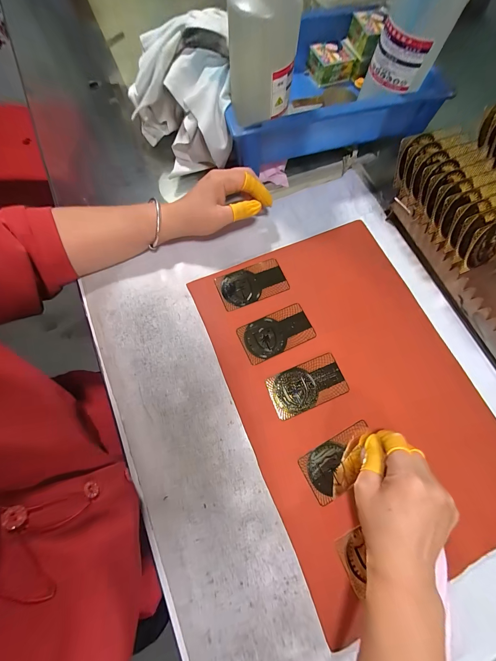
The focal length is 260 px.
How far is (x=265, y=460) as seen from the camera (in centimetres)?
27.0

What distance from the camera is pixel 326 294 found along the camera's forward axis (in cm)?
31.8

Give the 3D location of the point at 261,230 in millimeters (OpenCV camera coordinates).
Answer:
(19, -138, 357)

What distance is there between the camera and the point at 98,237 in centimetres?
30.9

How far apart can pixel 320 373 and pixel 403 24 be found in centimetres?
40.2

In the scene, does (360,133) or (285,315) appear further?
(360,133)

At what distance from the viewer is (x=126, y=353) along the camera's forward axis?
0.982 feet

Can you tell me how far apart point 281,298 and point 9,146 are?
1521mm

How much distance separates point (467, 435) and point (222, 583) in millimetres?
314

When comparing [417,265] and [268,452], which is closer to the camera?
[268,452]

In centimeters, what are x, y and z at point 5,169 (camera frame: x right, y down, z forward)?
(-112.1, -74.7, 118.9)

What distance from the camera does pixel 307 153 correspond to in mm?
365

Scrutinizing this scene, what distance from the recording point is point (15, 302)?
0.279 m

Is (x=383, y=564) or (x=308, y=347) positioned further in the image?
(x=308, y=347)

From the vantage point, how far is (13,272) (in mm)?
263

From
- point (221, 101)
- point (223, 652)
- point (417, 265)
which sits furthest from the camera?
point (417, 265)

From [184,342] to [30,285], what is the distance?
0.173 meters

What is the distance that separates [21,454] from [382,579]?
0.270 m

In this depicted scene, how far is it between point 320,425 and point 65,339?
4.089 ft

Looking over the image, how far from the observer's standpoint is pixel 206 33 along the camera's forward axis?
0.304m

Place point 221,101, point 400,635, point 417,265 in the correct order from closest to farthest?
point 400,635, point 221,101, point 417,265

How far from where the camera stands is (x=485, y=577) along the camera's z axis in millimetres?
253

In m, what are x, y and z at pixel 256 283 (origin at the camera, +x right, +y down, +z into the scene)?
(0.011, -0.060, 0.324)
